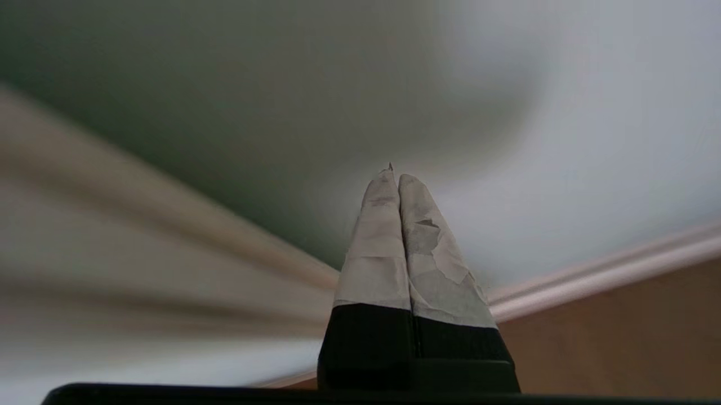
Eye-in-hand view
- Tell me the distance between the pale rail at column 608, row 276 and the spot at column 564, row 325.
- 13.1 cm
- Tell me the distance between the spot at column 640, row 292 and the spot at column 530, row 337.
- 22.7 cm
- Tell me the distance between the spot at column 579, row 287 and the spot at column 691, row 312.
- 21.5 cm
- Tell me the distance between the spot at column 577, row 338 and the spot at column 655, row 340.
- 13.2 cm
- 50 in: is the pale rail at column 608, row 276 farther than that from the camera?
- Nope
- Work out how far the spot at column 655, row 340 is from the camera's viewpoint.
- Somewhere near 66.4 cm.
